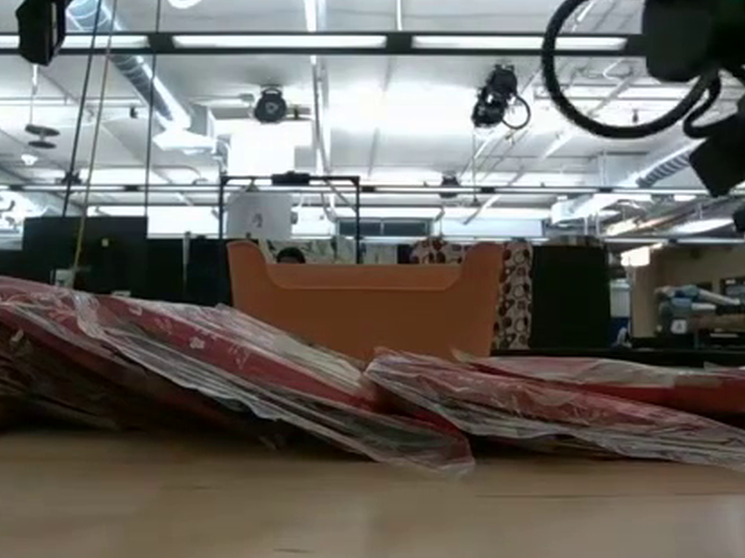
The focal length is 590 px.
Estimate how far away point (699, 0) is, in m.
0.321
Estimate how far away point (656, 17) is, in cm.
35.4
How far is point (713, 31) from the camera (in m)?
0.323
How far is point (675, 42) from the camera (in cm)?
33.9
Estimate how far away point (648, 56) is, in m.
0.361
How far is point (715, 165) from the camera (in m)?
0.345
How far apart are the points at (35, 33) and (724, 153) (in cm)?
43.8
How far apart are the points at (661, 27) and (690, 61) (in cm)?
2.7
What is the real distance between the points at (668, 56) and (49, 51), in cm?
39.9
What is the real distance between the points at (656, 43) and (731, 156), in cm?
8.3
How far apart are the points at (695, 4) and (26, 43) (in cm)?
41.7
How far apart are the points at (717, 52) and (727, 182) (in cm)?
7.4
